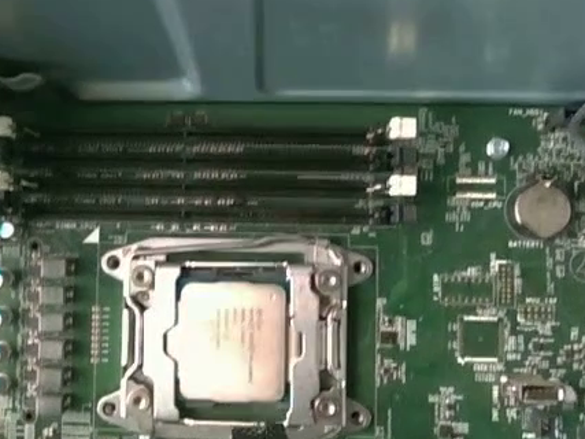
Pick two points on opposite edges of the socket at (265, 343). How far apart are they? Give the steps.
Physical span ~ 8.3 cm
Endpoints: (124, 340), (346, 346)
Span in the image = sqrt((346 - 124)**2 + (346 - 340)**2) = 222 px
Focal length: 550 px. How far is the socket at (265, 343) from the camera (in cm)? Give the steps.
Distance from the camera = focal length * physical span / span in the image = 550 * 8.3 / 222 = 20.6 cm
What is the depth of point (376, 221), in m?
0.204
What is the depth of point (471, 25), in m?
0.146
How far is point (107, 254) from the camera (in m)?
0.209
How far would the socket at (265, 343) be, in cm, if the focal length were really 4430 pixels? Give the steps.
Distance from the camera = focal length * physical span / span in the image = 4430 * 8.3 / 222 = 165.6 cm
